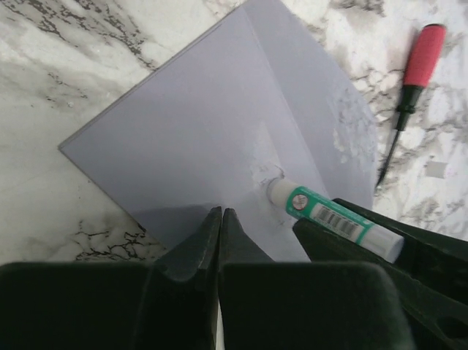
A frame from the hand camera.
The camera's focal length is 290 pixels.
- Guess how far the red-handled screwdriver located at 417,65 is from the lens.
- 25.9 cm
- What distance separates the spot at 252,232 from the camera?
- 18.2 cm
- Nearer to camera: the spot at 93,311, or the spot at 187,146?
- the spot at 93,311
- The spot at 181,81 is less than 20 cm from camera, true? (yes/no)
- yes
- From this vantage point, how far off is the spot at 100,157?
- 11.9 cm
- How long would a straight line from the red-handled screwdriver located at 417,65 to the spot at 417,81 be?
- 1.4 cm
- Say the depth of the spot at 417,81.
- 26.0 cm
